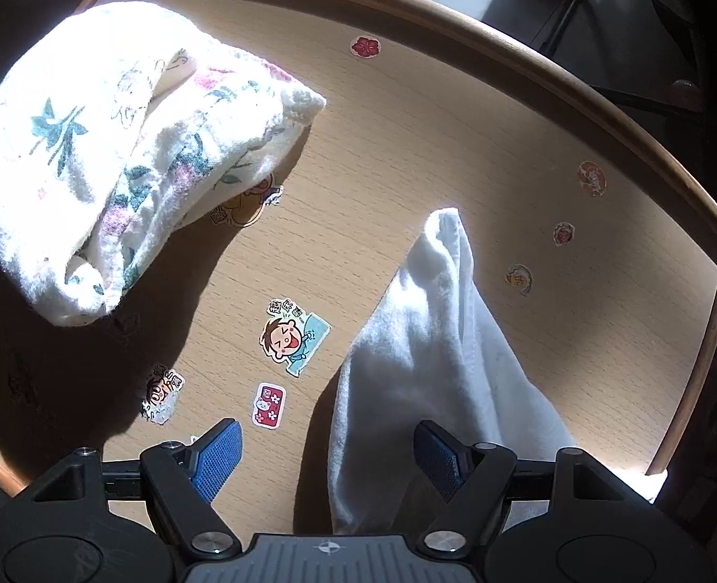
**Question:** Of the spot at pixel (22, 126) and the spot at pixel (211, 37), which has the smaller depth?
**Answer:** the spot at pixel (22, 126)

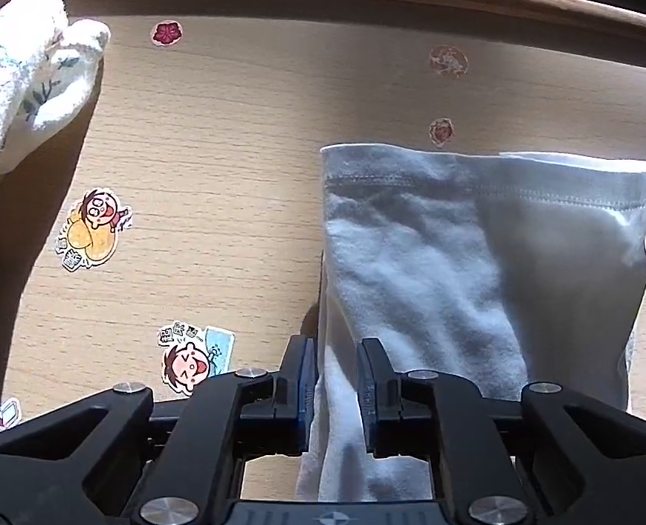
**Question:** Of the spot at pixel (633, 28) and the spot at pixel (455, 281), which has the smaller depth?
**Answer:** the spot at pixel (455, 281)

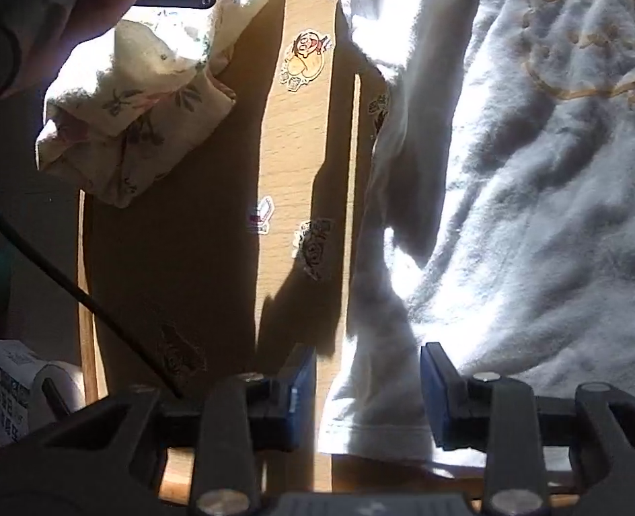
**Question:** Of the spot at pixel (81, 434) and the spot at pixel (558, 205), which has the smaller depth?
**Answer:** the spot at pixel (81, 434)

